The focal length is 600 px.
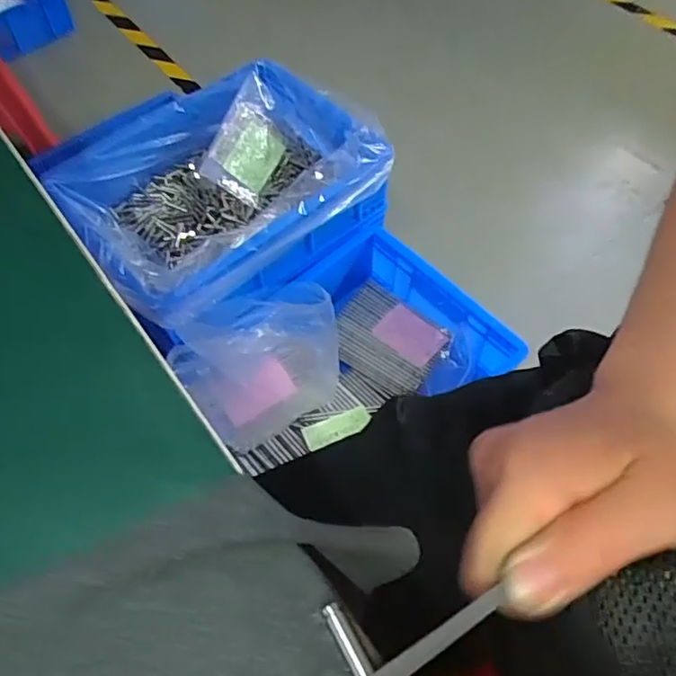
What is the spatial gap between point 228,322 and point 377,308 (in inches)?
11.64

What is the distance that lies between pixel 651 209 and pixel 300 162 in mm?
685

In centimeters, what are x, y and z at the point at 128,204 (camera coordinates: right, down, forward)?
(-30.3, -19.4, 87.4)

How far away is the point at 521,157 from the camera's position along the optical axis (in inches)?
72.74

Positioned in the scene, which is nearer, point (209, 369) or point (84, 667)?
point (84, 667)

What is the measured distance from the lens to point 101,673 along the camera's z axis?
0.463ft

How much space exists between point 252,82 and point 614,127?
4.022 feet

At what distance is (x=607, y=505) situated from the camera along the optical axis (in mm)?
178

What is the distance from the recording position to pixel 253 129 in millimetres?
866

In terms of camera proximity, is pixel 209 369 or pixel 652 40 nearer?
pixel 209 369

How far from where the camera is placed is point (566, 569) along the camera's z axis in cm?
17.4

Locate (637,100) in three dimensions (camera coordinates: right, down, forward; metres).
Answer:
(0.804, -0.637, 1.617)

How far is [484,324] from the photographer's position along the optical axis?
81.2 centimetres

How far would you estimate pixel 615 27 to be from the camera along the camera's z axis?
58.21 inches

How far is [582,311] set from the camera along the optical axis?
3.922 ft

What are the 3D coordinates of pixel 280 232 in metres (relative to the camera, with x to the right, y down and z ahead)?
(-0.072, -0.133, 0.757)

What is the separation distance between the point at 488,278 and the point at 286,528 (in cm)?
108.7

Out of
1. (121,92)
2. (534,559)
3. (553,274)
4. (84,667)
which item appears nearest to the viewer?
(84,667)

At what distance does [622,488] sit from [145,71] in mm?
1363

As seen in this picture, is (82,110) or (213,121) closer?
(213,121)

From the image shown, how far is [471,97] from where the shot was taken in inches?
68.14

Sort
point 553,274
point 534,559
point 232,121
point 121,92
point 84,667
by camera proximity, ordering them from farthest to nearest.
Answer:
point 121,92 → point 553,274 → point 232,121 → point 534,559 → point 84,667

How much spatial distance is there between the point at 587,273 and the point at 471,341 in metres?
0.459
